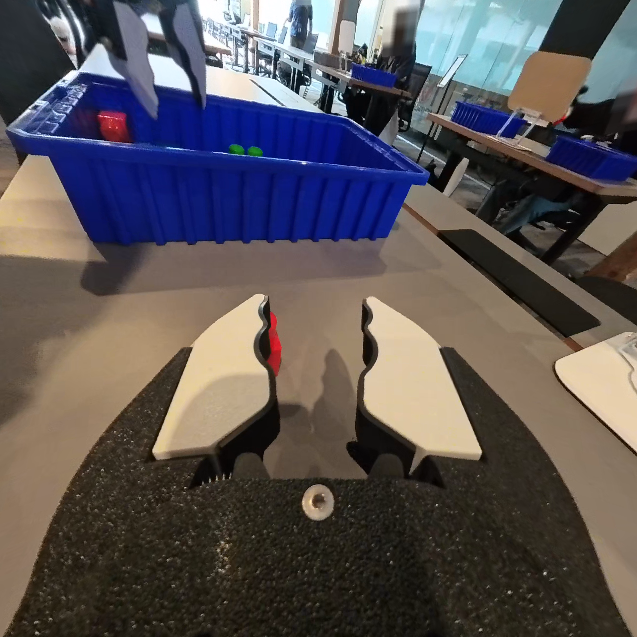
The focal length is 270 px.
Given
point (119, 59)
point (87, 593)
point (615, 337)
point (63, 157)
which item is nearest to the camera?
point (87, 593)

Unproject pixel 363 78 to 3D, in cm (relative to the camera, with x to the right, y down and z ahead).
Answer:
(44.7, -237.3, 263.9)

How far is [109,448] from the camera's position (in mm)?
61

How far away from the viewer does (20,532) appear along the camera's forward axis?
13.2 cm

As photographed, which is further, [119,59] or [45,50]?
[45,50]

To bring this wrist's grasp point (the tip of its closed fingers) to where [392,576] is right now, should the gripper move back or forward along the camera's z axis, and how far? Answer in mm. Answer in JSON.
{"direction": "back", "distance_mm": 103}

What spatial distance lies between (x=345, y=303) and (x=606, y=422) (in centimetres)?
27.0

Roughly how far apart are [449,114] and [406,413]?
552.6 centimetres

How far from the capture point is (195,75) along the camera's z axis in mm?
324

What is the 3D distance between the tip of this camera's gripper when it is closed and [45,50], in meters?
1.335

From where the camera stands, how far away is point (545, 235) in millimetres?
2851

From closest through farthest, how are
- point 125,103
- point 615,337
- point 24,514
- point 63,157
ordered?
point 24,514, point 63,157, point 615,337, point 125,103

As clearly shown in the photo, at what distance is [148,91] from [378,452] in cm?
41.8

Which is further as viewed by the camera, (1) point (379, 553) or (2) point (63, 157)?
(2) point (63, 157)

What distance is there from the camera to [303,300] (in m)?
0.289

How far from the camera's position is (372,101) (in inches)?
108.46

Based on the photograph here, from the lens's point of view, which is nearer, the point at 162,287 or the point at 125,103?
the point at 162,287

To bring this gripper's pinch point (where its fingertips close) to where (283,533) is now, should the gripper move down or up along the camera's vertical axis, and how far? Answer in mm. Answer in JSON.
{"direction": "down", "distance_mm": 46}

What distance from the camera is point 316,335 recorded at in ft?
0.849

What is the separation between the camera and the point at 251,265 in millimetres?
311

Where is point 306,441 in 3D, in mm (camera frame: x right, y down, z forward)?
(-9, 87, 189)

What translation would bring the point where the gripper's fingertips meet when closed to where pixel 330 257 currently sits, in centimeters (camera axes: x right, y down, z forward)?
(1.6, -7.1, 21.3)

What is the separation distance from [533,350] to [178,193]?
0.424m

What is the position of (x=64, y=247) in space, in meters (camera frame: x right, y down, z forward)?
(-0.257, -0.071, 0.270)

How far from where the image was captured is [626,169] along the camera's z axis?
4.271 ft

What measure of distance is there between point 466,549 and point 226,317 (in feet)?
0.314

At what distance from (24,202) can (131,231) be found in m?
0.144
